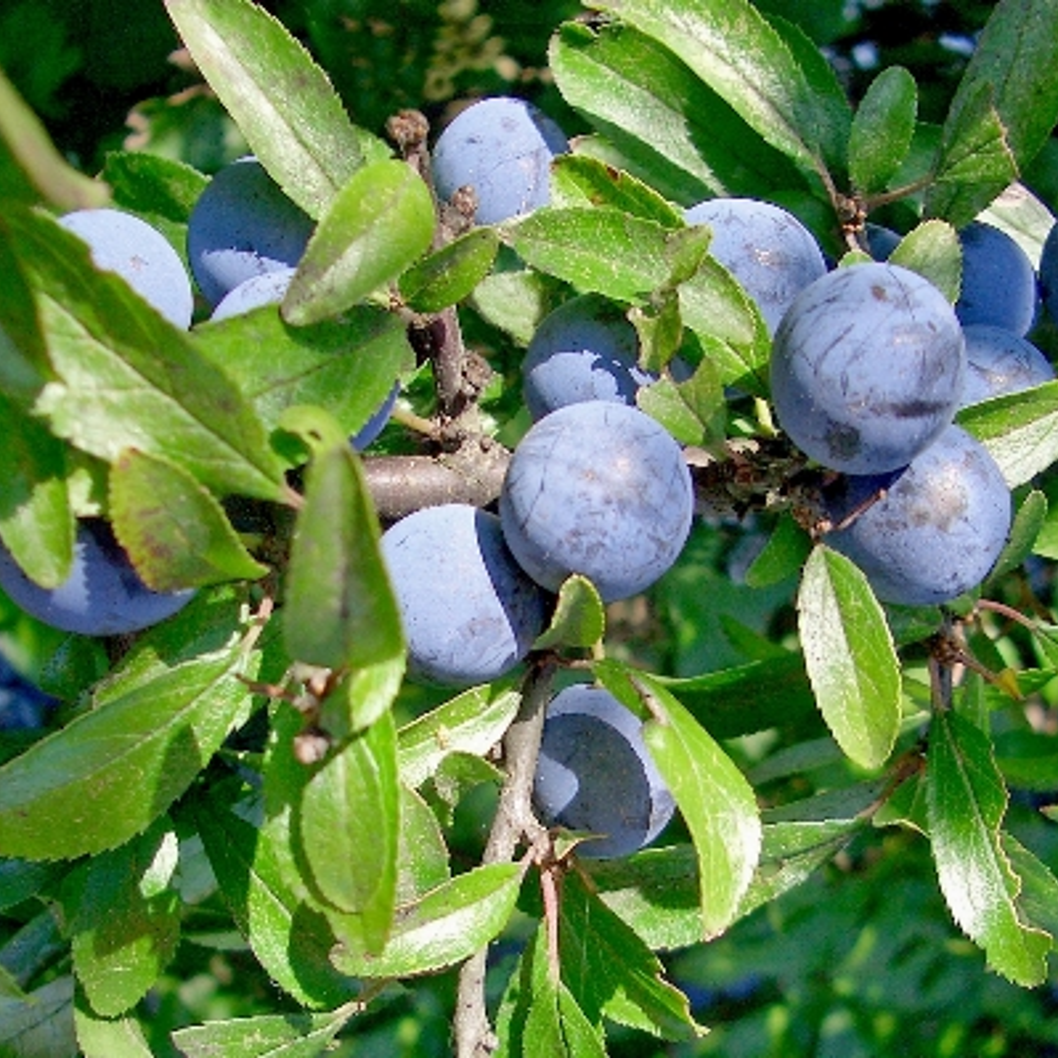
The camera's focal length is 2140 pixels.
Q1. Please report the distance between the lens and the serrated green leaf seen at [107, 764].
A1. 14 cm.

